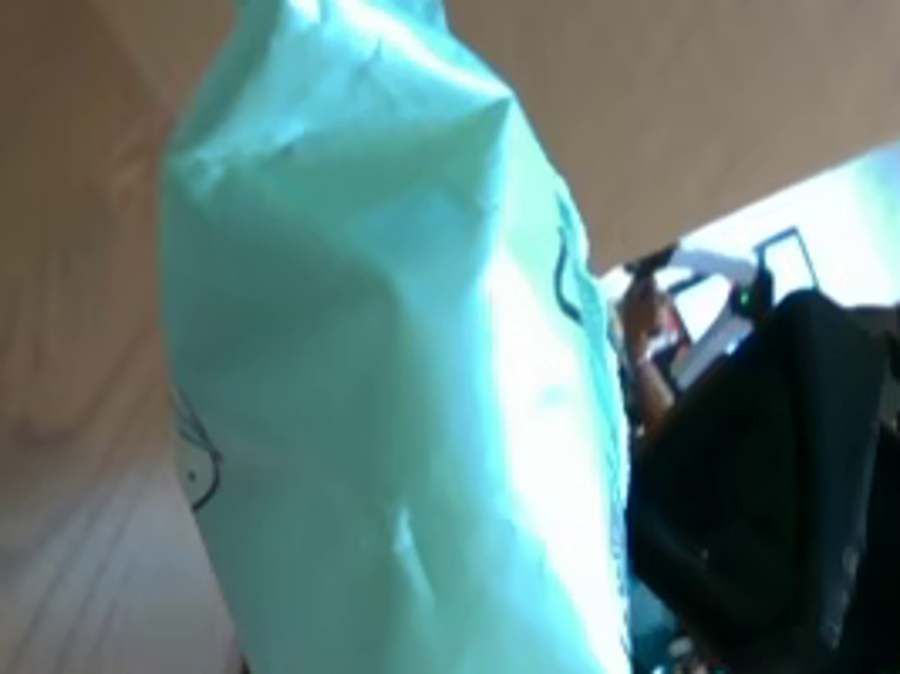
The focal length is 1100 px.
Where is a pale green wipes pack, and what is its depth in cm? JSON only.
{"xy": [385, 315], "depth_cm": 6.5}
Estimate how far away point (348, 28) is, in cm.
7.3
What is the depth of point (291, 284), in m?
0.068
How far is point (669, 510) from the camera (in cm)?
20.4
